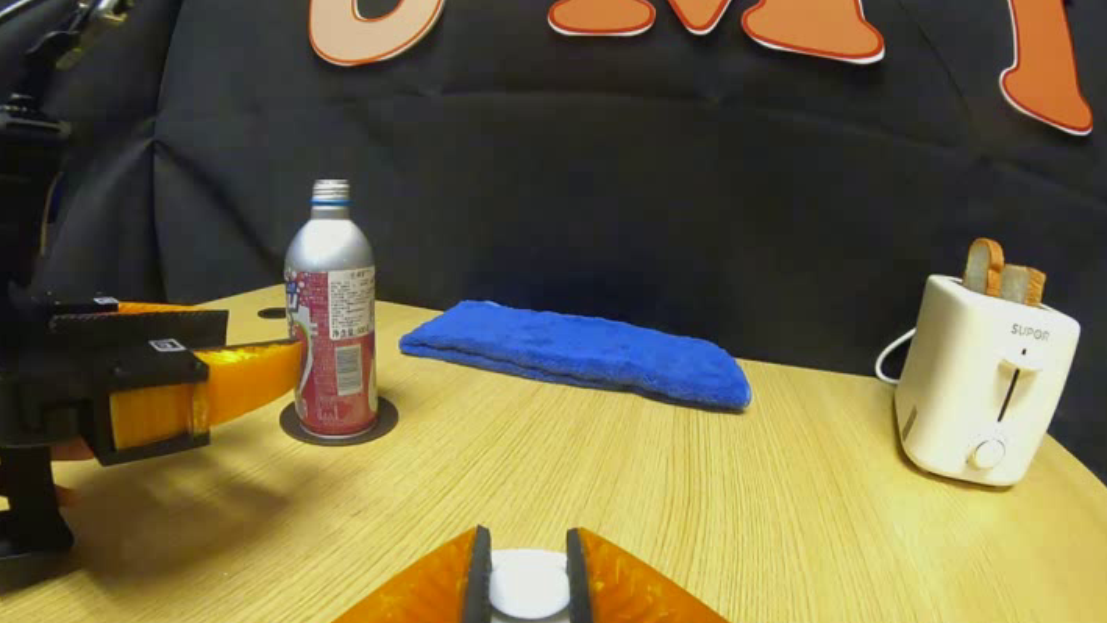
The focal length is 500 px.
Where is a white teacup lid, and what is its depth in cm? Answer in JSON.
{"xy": [530, 590], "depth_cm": 11.5}
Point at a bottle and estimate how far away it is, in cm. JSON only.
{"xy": [331, 313], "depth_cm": 32.3}
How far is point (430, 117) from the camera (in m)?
0.569
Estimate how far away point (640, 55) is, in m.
0.455
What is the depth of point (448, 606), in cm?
10.1
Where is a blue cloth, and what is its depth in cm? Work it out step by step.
Location: (578, 353)
Edges: (423, 324), (747, 380)
Apparent span = sqrt((747 - 423)^2 + (380 - 324)^2) = 329 px
Real span: about 35.6 cm
Distance from the camera = focal length * real span / apparent span = 500 * 35.6 / 329 = 54.1 cm
